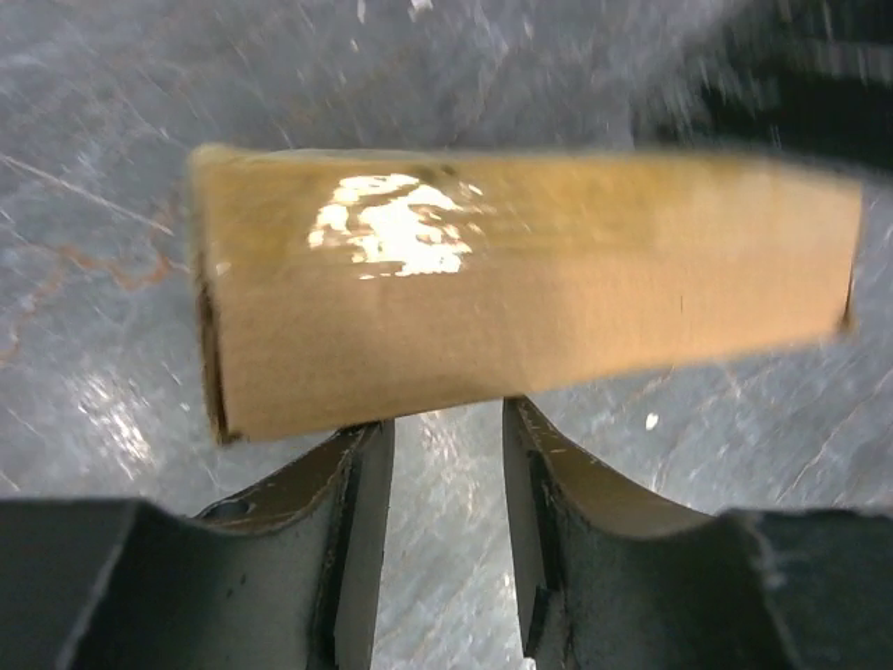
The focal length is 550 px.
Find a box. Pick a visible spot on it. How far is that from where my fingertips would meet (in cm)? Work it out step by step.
Where the fingertips would meet: at (446, 408), depth ≈ 14.9 cm
Box: at (377, 285), depth ≈ 10.7 cm
Ahead = object depth − fingertip depth = 10.7 − 14.9 = -4.2 cm
Right of the fingertips ≈ -1.3 cm
Down from the fingertips ≈ -2.9 cm
Straight-line distance = √(ahead² + right² + down²) = √((-4.2)² + (-1.3)² + (-2.9)²) = 5.3 cm
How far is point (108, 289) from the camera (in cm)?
17.1
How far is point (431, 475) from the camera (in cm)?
21.7
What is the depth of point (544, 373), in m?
0.126
